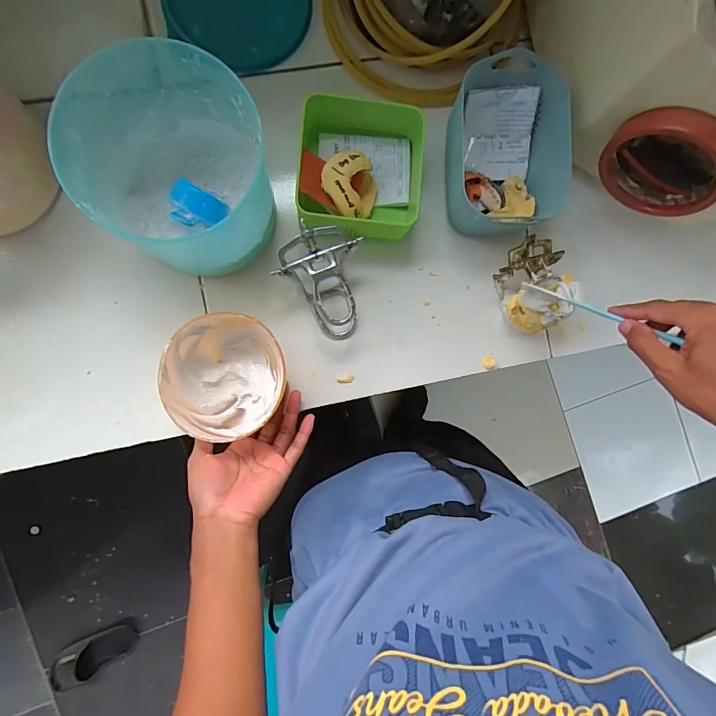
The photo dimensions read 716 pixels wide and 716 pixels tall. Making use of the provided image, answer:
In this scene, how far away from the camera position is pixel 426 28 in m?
0.464

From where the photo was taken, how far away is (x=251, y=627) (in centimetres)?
34.7

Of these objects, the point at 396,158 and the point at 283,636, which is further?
the point at 396,158

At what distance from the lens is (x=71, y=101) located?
1.081ft

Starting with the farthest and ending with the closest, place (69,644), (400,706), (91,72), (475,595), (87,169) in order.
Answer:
(69,644) > (87,169) > (91,72) > (475,595) > (400,706)

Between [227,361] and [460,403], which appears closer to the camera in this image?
[227,361]

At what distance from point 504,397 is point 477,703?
122.0cm

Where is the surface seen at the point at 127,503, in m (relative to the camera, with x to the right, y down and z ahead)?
(-0.706, 0.446, 1.259)

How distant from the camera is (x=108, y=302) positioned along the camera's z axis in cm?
46.0

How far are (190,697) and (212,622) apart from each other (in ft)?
0.166

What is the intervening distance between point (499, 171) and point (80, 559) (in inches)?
59.58

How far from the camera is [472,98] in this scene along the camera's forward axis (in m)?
0.460

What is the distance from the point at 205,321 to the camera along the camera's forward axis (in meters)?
0.400

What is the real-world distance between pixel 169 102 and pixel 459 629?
1.658 feet

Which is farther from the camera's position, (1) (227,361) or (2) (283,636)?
(1) (227,361)

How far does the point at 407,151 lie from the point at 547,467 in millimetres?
1203

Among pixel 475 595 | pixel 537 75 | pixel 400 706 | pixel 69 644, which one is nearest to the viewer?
pixel 400 706

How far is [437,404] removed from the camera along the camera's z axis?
4.366ft

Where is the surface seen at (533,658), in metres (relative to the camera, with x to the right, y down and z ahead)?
(0.098, 0.167, 0.229)

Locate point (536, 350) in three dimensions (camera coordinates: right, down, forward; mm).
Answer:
(222, -9, 512)

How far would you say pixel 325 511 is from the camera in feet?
1.565

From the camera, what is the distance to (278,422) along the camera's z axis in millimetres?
462

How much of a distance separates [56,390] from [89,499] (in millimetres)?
1003
